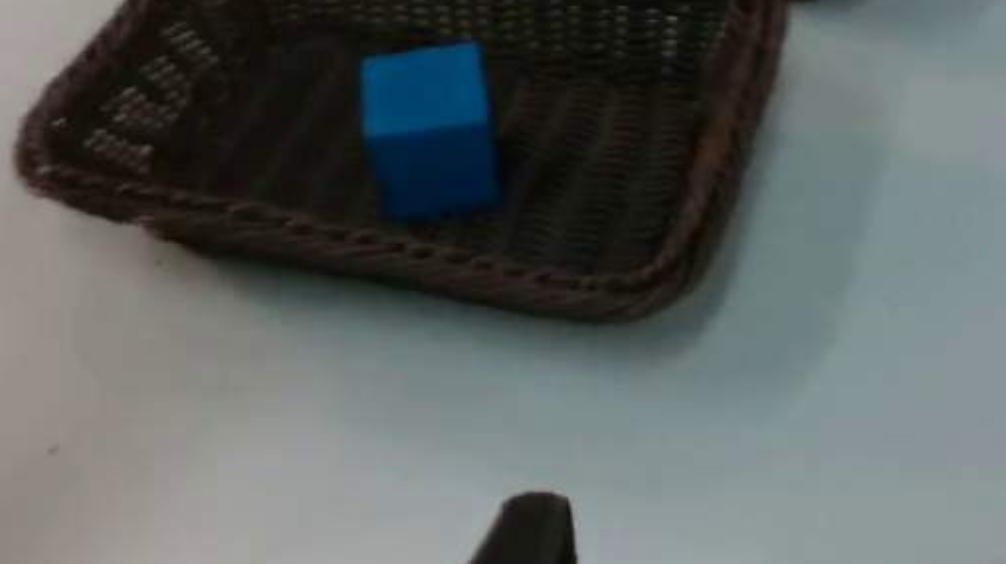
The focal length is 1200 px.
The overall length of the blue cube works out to 7cm.
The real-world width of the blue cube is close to 5cm.
